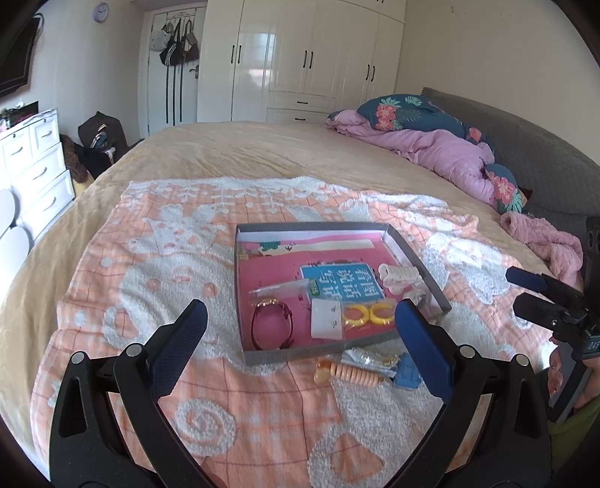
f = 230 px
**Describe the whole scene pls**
It's a bedroom with a large bed, tall white wardrobes at the back and white drawers on the left. A shallow grey-edged box with a pink base holds small items, including yellow-handled scissors, and a few more things lie just in front of it. Gripper fingers reach in from the bottom, and part of another dark device is visible at the right edge.

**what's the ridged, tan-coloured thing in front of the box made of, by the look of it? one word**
Wood

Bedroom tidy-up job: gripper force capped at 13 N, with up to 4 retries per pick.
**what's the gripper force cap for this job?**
The gripper force is capped at 13 N.

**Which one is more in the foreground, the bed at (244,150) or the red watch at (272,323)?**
the red watch

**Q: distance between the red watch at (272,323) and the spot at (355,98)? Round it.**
288 cm

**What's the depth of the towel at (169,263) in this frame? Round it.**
33 cm

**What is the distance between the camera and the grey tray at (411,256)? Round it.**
39 cm

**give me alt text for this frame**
A gripper faces a shallow box of small items sitting on a patterned blanket in a bedroom.

